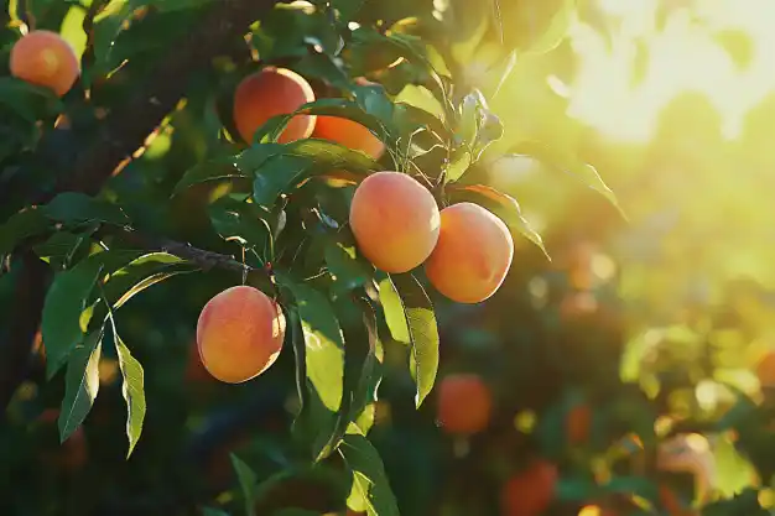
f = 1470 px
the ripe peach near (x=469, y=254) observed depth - 37.3 inches.
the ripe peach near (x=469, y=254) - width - 2.5 inches.
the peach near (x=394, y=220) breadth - 2.5 inches.
